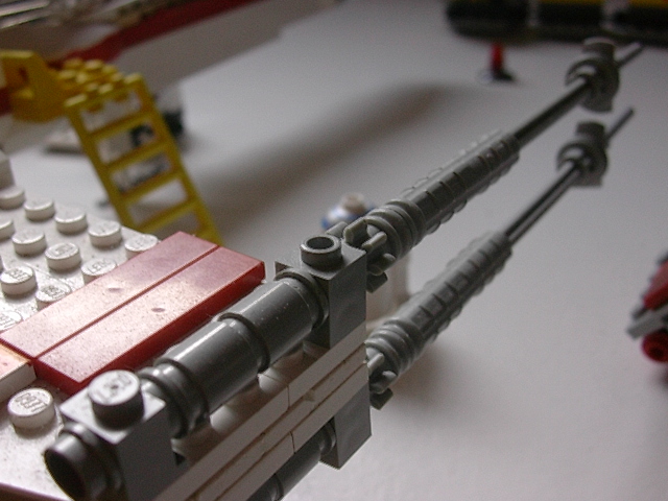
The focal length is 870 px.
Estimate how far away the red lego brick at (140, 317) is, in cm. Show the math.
Opposite edges: (52, 385), (258, 260)
True span ≈ 3.1 cm
Span in pixels = √((258 - 52)² + (385 - 260)²) = 241 px
Depth = focal length · true span / span in pixels = 870 · 3.1 / 241 = 11.2 cm
